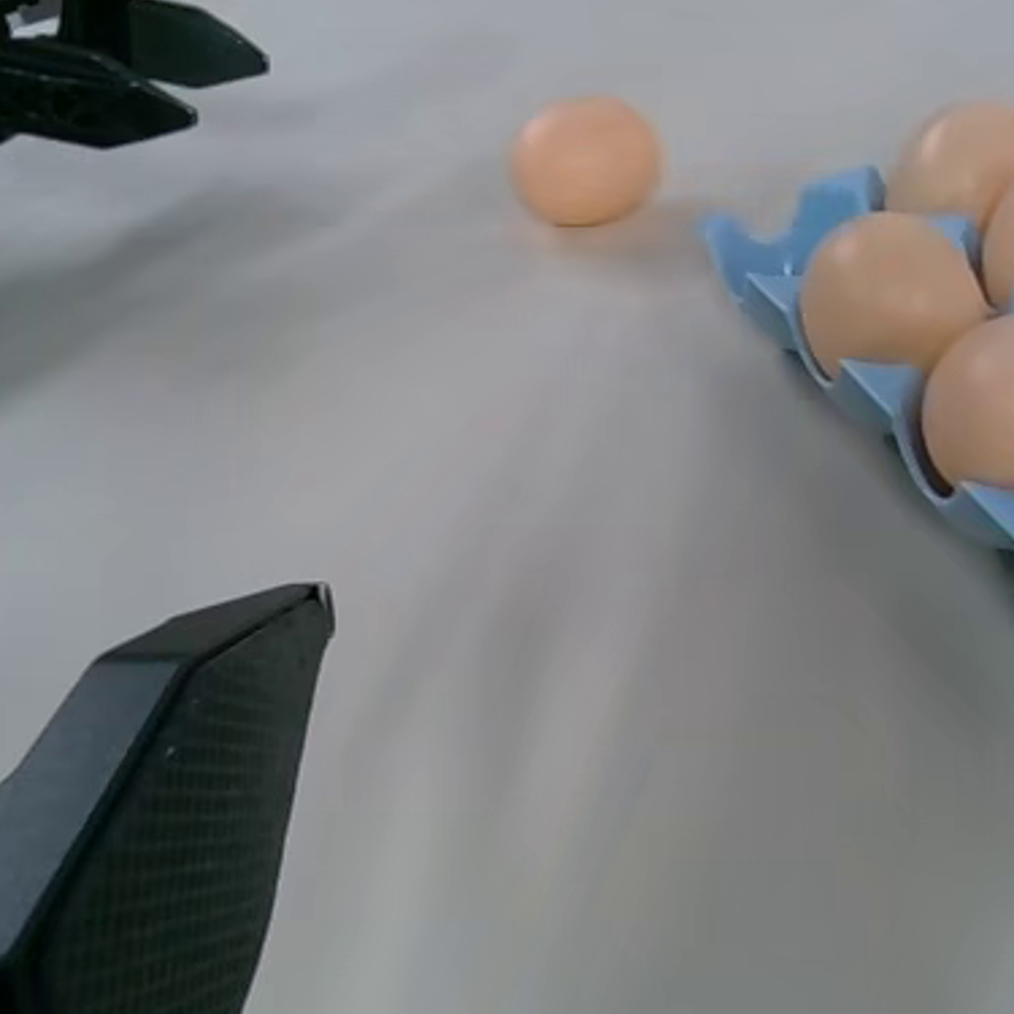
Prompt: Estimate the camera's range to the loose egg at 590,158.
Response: That's 33.5 centimetres.

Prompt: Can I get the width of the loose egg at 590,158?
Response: Approximately 4.8 centimetres.

